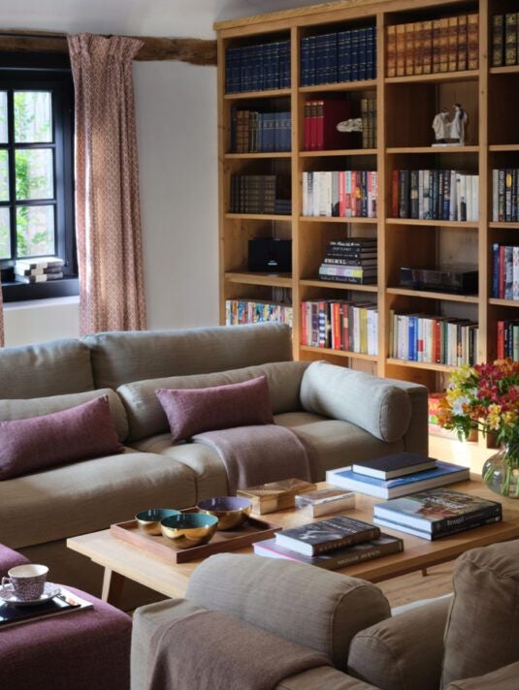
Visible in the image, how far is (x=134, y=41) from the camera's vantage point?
21.3 feet

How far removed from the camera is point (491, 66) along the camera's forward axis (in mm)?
5411

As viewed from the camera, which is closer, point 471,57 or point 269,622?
point 269,622

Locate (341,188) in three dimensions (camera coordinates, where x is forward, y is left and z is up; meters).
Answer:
(6.31, -0.43, 0.82)

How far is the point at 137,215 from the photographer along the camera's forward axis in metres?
6.62

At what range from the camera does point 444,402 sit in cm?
386

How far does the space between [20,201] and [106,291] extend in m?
0.66

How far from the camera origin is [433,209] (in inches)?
229

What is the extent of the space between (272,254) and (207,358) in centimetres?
185

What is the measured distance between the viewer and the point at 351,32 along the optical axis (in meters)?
6.12

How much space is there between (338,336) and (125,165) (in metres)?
1.48

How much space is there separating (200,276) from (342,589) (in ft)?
16.3

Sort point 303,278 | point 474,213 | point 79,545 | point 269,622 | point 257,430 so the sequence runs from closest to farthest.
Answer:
point 269,622 < point 79,545 < point 257,430 < point 474,213 < point 303,278

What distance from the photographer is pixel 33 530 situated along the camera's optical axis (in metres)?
4.01

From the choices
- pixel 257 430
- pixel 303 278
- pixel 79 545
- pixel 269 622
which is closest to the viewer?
pixel 269 622

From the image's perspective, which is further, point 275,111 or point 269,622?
point 275,111

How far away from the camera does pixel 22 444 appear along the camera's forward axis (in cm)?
431

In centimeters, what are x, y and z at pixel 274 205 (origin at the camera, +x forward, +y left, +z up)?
(681, -8, 78)

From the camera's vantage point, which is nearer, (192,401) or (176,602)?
(176,602)

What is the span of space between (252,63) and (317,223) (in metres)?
0.98

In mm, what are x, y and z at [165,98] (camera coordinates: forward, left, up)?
(6818, 530, 1390)

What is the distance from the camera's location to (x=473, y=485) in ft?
13.2

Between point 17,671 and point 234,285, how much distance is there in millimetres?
4592
